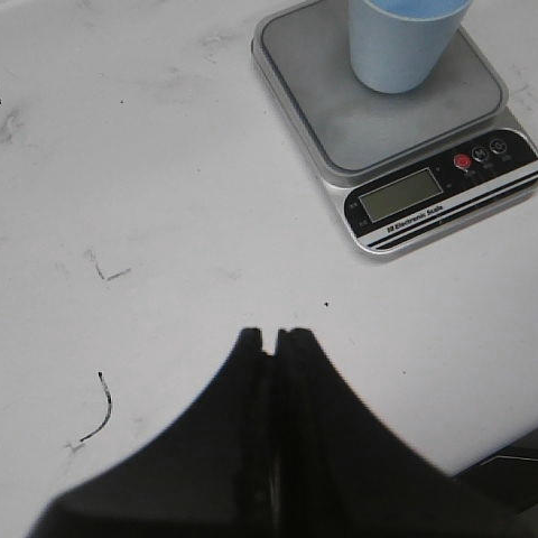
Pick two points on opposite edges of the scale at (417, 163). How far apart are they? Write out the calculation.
Actual size ≈ 14.5 cm
Edge pixels: (310, 154), (485, 59)
Size in pixels = √((485 - 310)² + (154 - 59)²) = 199 px
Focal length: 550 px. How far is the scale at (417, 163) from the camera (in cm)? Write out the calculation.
Depth = focal length · actual size / size in pixels = 550 · 14.5 / 199 = 40.1 cm
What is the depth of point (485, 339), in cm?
35.5
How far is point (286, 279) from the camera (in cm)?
37.2
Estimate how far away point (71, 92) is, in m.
0.431
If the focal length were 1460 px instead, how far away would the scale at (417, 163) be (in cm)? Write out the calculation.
Depth = focal length · actual size / size in pixels = 1460 · 14.5 / 199 = 106.4 cm
